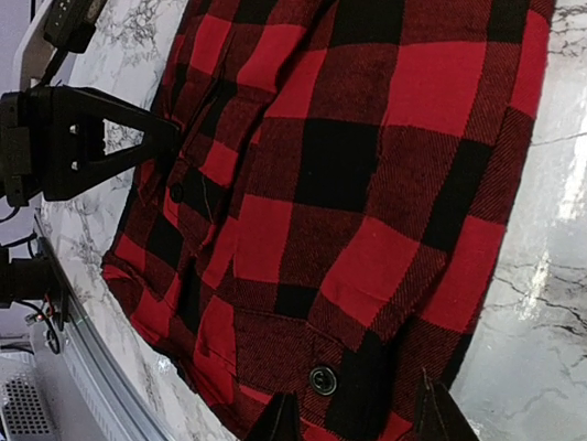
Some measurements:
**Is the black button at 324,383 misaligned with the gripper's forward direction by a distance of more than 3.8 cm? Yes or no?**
no

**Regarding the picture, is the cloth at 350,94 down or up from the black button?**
up

